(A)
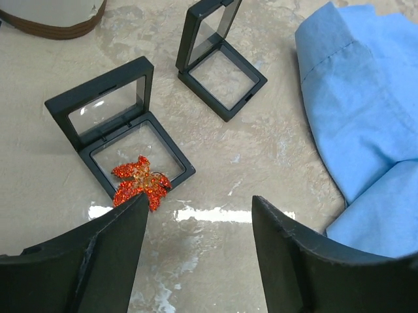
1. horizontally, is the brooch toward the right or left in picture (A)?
left
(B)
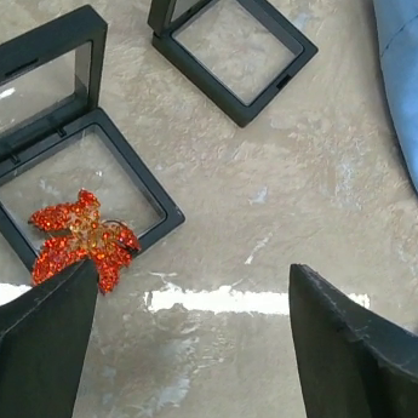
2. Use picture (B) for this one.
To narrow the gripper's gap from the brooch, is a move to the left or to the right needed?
left
